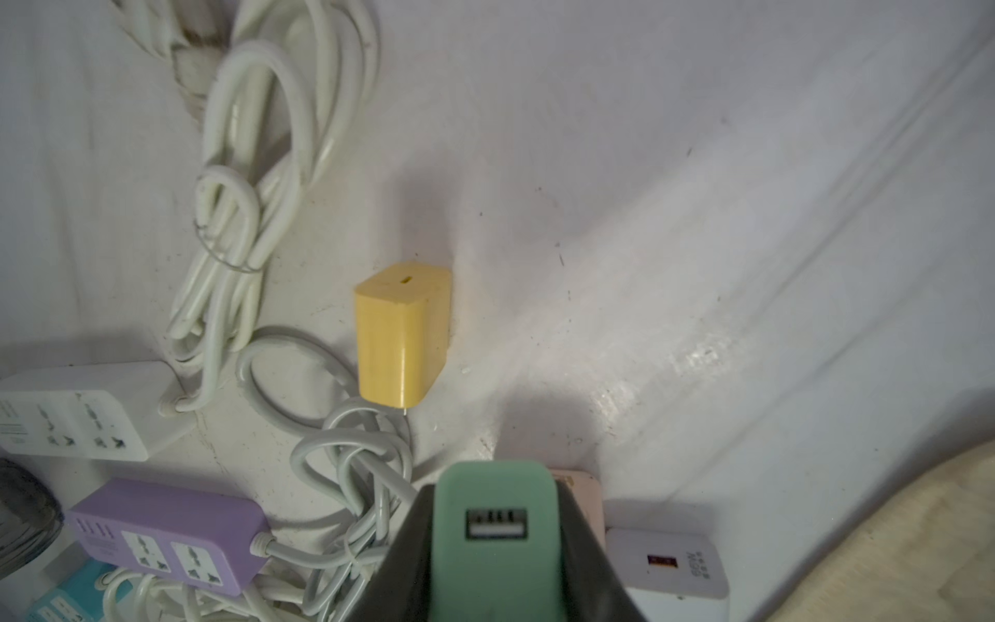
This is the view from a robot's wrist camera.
Work out how far left or right the green plug @ (498, 570) is from the claw. Measure in millimetres. No need to be exact. Count right as positive. -> +1
